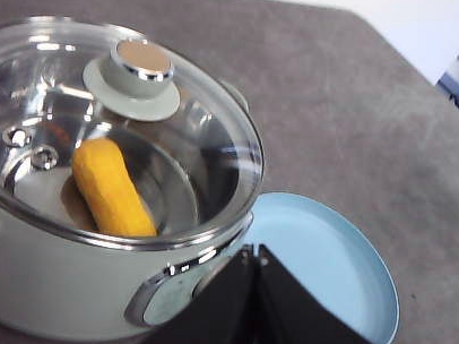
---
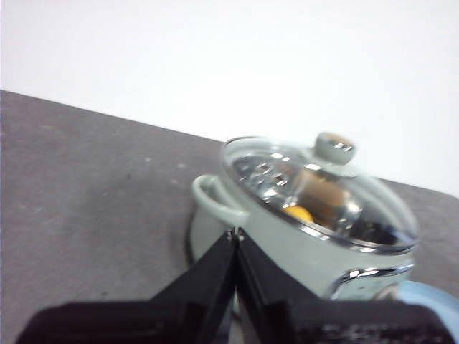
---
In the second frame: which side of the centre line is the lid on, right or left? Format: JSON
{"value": "right"}
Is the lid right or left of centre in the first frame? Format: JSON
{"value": "left"}
